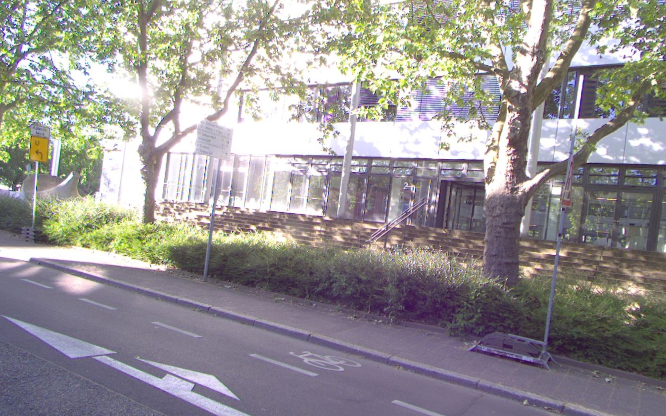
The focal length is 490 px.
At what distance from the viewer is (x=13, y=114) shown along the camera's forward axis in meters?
21.6

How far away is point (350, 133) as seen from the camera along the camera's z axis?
20653mm

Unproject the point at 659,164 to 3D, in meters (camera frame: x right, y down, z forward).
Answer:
(11.97, -1.53, 17.57)

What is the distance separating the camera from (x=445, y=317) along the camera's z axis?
8342 mm

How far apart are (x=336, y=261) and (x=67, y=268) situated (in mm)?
6536

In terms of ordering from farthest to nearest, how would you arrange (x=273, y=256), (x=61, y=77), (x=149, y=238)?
1. (x=61, y=77)
2. (x=149, y=238)
3. (x=273, y=256)

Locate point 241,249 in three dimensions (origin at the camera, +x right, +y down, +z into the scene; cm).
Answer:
(-218, 96, 1175)

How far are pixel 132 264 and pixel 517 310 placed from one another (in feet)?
32.1

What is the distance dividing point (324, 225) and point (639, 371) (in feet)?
46.1

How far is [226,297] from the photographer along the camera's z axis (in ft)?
32.1

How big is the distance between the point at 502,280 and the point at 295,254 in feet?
16.3

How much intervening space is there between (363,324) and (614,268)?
883cm

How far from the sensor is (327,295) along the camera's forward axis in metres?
9.74

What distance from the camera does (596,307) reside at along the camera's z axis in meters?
7.87

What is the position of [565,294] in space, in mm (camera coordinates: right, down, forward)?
(4137, 1478, 8454)

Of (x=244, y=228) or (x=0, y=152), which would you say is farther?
(x=0, y=152)

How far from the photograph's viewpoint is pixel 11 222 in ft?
55.2

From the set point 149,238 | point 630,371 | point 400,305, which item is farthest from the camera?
point 149,238

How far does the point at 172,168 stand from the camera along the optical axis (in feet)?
112

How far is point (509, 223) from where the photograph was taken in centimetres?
843

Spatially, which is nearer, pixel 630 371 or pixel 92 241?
pixel 630 371

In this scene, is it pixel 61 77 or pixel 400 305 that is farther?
pixel 61 77

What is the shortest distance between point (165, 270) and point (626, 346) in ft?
33.3
